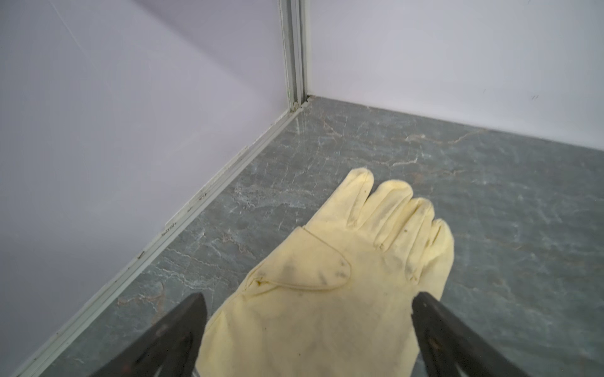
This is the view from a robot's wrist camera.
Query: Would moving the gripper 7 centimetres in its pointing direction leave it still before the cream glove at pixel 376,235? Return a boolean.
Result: true
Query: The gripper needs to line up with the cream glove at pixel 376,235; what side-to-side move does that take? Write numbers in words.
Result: seven centimetres to the right
